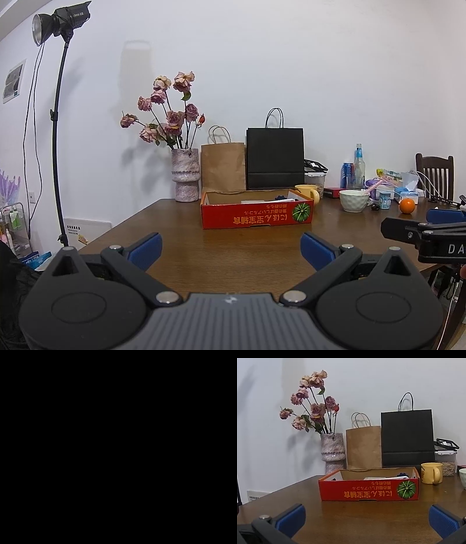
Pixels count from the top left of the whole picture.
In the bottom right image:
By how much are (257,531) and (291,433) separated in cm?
124.7

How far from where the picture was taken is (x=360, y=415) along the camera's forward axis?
1.070m

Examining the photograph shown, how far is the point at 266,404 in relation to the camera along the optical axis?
1.326 metres

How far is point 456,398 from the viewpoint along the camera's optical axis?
0.875 m

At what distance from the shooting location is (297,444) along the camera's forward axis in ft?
4.074

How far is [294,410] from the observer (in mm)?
1223

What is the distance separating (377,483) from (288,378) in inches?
41.46

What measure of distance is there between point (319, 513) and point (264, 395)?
1169mm

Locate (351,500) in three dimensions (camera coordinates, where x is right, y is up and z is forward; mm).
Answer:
(0, -161, 608)

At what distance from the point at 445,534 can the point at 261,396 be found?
1543 millimetres

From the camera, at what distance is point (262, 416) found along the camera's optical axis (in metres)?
1.346

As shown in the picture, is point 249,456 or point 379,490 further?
point 249,456

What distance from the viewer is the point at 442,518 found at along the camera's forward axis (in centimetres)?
10.2

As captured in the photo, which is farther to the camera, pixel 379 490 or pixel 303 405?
pixel 303 405

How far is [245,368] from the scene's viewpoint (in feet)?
4.636

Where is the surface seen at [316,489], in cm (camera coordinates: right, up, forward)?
(-14.9, -16.1, 78.9)

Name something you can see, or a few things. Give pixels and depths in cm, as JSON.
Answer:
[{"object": "yellow mug", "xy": [431, 472], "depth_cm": 71.9}]

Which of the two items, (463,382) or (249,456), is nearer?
(463,382)
